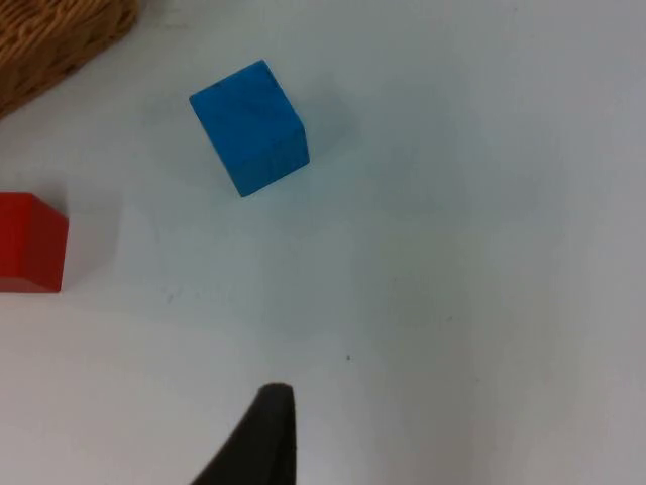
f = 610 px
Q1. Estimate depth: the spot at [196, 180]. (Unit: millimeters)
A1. 393 millimeters

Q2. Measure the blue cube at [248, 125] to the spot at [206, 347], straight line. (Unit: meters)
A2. 0.13 meters

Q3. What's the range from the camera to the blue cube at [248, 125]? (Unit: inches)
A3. 14 inches

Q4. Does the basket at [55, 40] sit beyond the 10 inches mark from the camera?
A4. yes

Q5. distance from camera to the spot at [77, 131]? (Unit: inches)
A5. 16 inches

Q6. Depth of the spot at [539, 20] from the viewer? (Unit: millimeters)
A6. 413 millimeters

